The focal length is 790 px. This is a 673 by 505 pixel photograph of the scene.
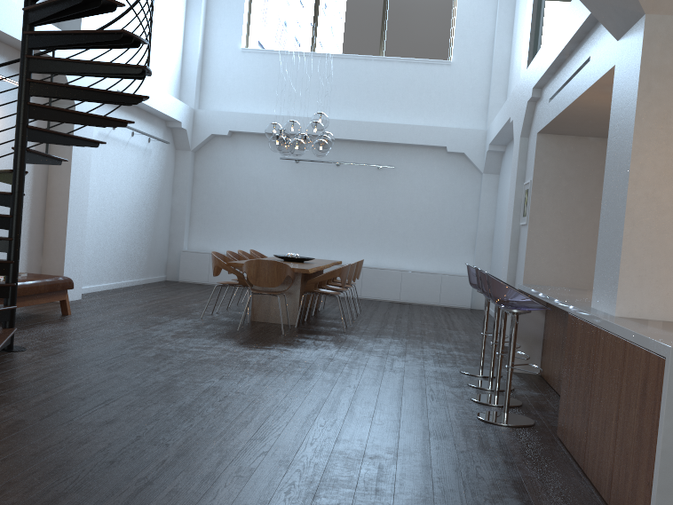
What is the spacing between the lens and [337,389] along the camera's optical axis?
6030 millimetres

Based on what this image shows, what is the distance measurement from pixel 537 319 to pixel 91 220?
22.8 feet

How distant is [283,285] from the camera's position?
9.86 metres

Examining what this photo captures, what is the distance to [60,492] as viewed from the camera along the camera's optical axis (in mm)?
3311

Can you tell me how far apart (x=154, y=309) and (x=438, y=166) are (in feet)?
22.6

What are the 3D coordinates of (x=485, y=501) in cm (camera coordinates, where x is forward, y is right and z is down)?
(366, 69, 116)

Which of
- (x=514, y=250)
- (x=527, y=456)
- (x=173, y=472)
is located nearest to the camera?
(x=173, y=472)

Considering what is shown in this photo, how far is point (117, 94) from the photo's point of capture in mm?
6717

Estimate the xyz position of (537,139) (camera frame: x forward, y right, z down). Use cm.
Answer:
(885, 225, -126)

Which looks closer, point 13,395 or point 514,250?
point 13,395

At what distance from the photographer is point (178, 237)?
1532 centimetres

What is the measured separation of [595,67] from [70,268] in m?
7.13

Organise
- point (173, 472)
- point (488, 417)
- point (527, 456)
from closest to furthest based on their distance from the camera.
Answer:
point (173, 472) → point (527, 456) → point (488, 417)

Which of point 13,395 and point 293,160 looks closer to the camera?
point 13,395

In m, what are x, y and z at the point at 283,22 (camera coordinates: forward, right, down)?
(15.69, -1.05, -4.56)

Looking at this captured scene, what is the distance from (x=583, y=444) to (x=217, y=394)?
248 centimetres

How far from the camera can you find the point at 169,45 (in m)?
14.4

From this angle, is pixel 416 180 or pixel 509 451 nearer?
pixel 509 451

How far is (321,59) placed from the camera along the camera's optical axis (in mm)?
15289

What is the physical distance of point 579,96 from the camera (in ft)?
21.6

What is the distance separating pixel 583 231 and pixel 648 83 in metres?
4.61

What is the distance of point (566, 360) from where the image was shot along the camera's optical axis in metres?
4.99

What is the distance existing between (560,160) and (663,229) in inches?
181
